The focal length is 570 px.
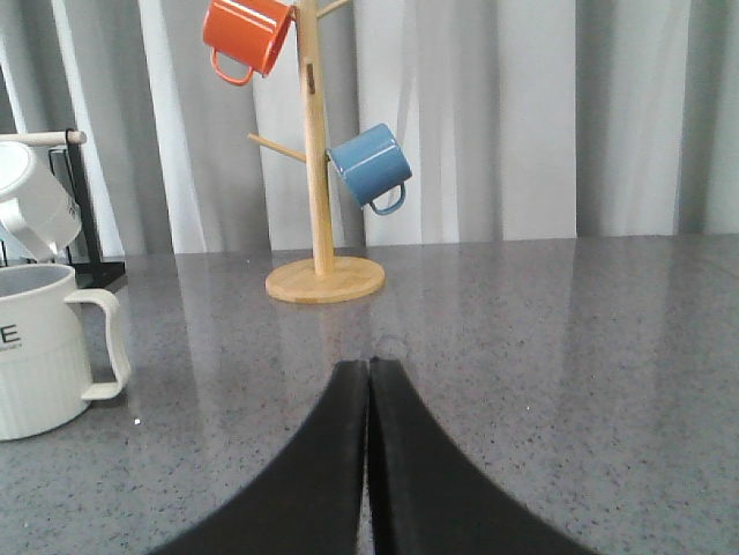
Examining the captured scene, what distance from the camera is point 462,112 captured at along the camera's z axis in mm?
718

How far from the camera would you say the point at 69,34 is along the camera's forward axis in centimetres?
70.6

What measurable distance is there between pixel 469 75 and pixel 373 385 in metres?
0.669

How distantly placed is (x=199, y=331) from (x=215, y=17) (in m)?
0.290

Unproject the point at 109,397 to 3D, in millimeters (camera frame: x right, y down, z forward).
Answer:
(-179, 93, 401)

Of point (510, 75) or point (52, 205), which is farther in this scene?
point (510, 75)

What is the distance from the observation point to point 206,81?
74.0 centimetres

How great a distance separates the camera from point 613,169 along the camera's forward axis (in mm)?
726

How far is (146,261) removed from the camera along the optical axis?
29.69 inches

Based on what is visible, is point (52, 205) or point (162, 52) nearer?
point (52, 205)

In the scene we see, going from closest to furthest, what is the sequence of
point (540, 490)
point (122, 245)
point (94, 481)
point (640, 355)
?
point (540, 490)
point (94, 481)
point (640, 355)
point (122, 245)

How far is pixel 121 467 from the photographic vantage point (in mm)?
335

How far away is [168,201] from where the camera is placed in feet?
2.544

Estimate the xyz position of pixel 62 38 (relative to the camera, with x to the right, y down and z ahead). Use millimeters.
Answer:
(-374, -278, 708)

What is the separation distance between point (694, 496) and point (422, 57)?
0.551 meters

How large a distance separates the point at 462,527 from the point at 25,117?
849 millimetres

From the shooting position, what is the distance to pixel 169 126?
733mm

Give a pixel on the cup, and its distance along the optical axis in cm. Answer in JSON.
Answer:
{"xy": [46, 348], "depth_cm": 36.1}
